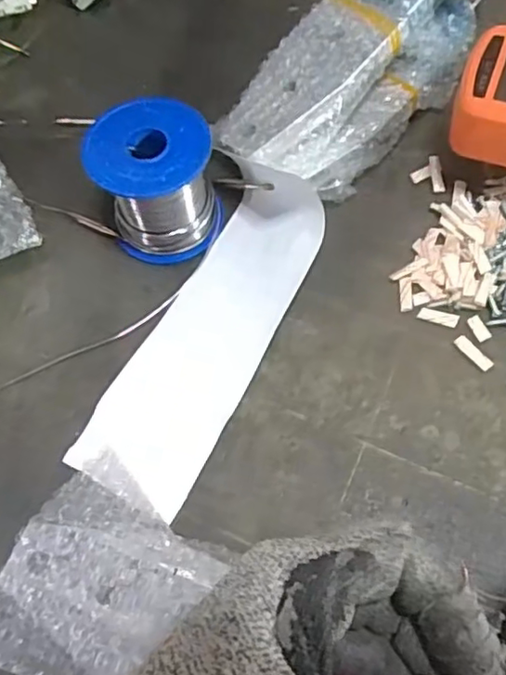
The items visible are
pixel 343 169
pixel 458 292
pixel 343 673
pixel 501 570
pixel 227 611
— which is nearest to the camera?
pixel 227 611

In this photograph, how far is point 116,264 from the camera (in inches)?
13.32

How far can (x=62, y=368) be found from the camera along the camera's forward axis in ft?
1.025

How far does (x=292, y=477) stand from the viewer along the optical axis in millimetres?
283

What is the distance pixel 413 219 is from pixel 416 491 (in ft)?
0.509

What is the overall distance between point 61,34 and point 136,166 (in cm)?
19.7

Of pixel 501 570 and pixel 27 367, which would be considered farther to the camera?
pixel 27 367

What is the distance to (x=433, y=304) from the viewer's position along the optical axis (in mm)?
316

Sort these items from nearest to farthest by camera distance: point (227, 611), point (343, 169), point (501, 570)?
point (227, 611) → point (501, 570) → point (343, 169)

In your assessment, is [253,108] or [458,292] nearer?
[458,292]

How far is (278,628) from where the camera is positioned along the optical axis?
163mm

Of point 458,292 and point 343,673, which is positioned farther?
point 458,292

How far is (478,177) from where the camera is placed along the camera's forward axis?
34.6 cm

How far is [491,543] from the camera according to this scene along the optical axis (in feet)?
0.868

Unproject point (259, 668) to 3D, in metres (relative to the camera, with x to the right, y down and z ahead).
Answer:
(0.002, 0.088, 0.155)

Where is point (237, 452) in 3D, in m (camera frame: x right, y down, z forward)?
(-0.008, 0.056, 0.288)

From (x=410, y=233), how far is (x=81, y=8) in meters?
0.289

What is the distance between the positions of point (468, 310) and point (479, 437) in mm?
68

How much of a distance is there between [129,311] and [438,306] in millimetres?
169

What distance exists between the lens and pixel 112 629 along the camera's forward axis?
237 millimetres

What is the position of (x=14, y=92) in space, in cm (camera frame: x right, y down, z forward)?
(-15.3, -15.8, 39.1)

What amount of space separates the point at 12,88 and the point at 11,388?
0.680 feet

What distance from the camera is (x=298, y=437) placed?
0.291 metres
